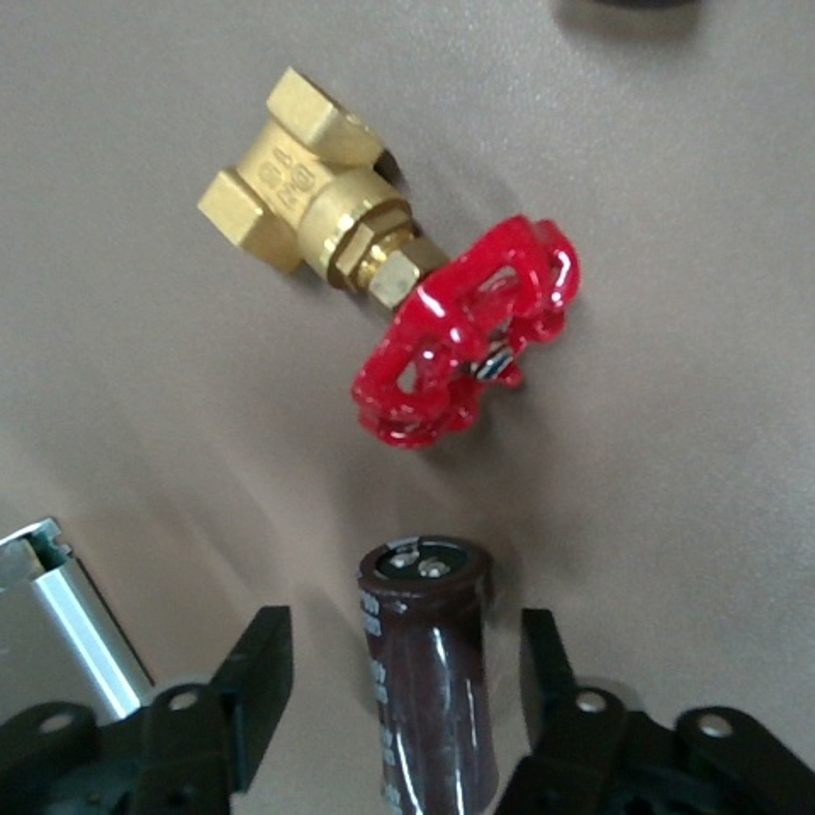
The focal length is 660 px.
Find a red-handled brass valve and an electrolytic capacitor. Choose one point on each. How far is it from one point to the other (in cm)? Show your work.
Red-handled brass valve: at (466, 331), depth ≈ 10.5 cm
Electrolytic capacitor: at (425, 664), depth ≈ 13.8 cm
Gap across the image ≈ 6.6 cm
Depth gap = 13.8 − 10.5 = 3.3 cm
Straight-line distance = √(gap across the image² + depth gap²) = √(6.6² + 3.3²) = 7.4 cm
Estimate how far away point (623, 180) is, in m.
0.14
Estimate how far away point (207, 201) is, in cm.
13.2
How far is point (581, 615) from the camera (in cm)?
16.4
